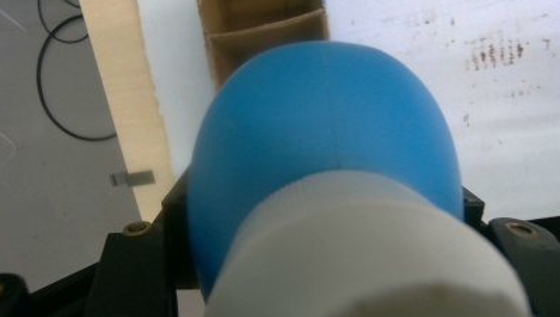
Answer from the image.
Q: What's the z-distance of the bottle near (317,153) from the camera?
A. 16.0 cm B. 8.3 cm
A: B
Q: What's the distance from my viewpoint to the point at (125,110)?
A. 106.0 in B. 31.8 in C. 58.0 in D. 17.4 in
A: D
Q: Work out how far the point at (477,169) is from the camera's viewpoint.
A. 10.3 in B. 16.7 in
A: B
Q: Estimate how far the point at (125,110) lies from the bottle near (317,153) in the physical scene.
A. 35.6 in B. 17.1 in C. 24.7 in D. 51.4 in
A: B
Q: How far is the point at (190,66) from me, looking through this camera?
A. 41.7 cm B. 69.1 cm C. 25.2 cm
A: A
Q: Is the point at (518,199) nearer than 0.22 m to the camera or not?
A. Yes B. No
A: B
